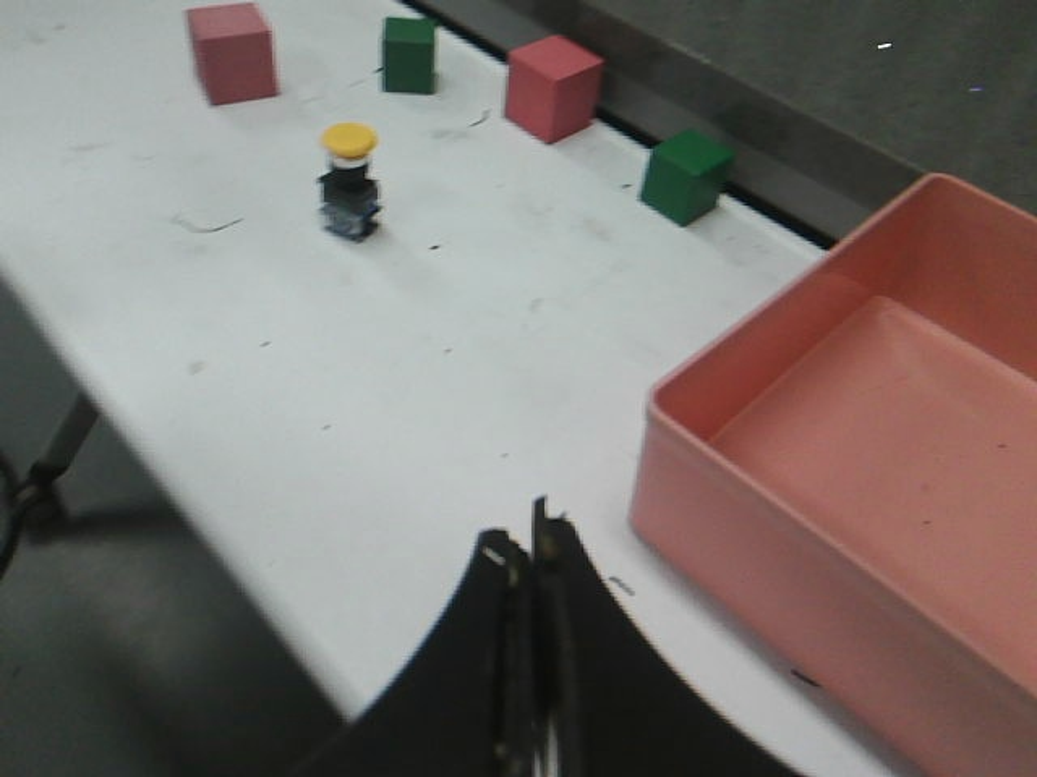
How wide do my fingers need to spread to hold the green cube at [689, 165]? Roughly is fine. Say it as you would aloud. Answer: Six centimetres.
gripper aperture needed for the pink block at [553, 73]? Roughly is fine. Say it as you would aloud. Answer: Eight centimetres.
Please determine how far apart the pink tray at [836, 478] and the pink block at [553, 73] are. Roughly is fine. Say it as you would aloud. Answer: Forty centimetres.
